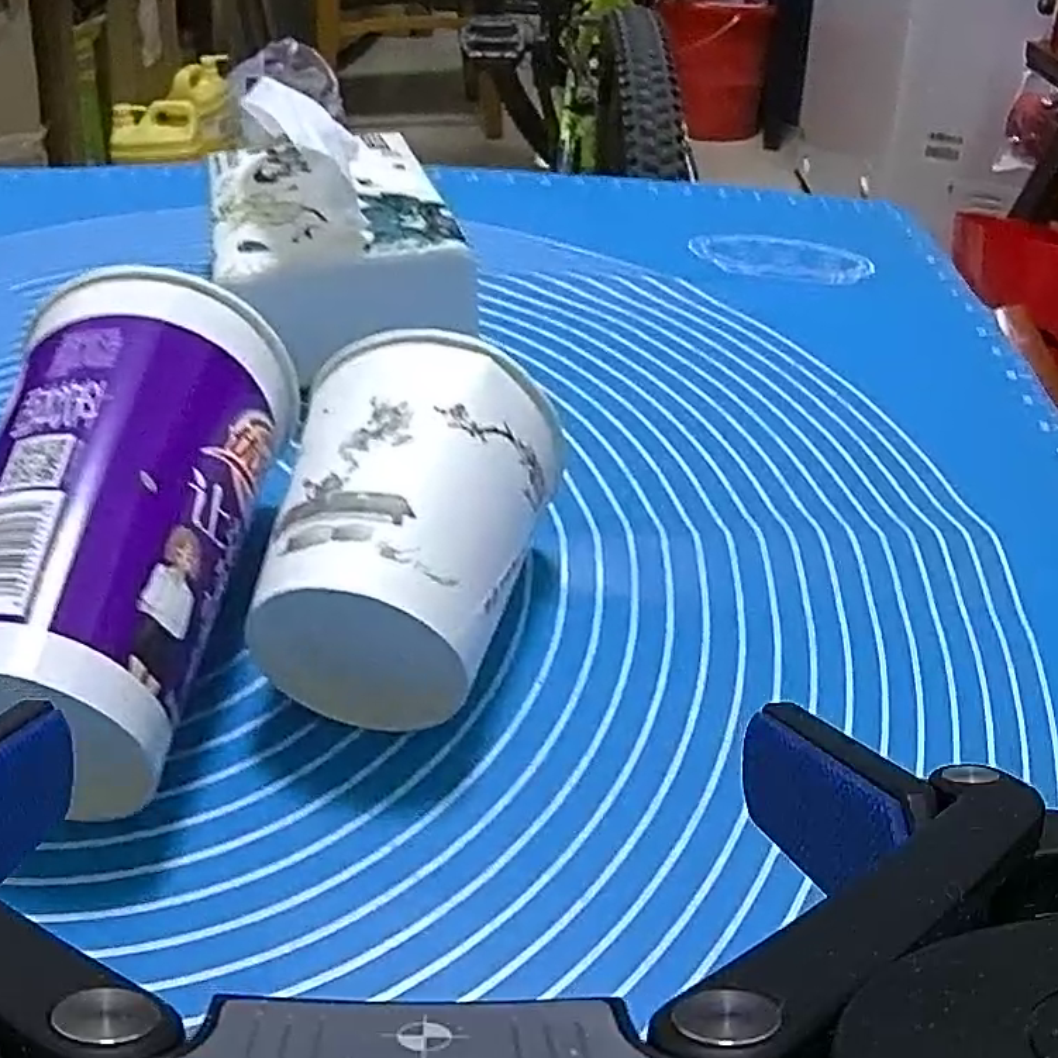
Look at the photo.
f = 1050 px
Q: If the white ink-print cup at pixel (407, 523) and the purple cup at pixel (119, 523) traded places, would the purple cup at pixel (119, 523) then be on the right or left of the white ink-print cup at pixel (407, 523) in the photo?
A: Right
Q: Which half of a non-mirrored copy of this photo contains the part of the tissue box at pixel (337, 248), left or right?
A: Left
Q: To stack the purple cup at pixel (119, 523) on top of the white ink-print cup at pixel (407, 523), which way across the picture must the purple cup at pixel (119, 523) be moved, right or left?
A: Right
